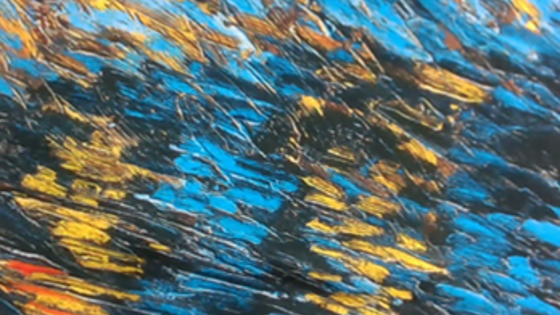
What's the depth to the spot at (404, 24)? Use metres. 0.343 m
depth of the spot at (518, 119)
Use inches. 13.8 in
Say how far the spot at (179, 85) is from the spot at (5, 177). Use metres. 0.091 m
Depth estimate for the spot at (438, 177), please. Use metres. 0.349 m
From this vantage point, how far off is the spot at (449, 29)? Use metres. 0.345 m
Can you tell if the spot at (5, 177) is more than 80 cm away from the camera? No
